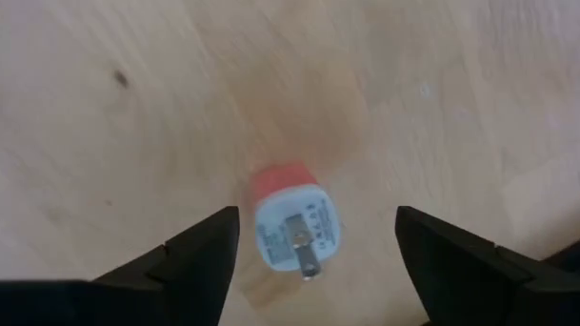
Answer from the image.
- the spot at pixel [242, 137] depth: 5 in
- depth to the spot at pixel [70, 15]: 4 in
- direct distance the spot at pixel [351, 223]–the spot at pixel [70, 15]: 6 in
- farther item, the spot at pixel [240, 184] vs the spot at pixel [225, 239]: The spot at pixel [240, 184]
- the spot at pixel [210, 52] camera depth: 5 in
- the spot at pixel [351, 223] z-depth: 6 in
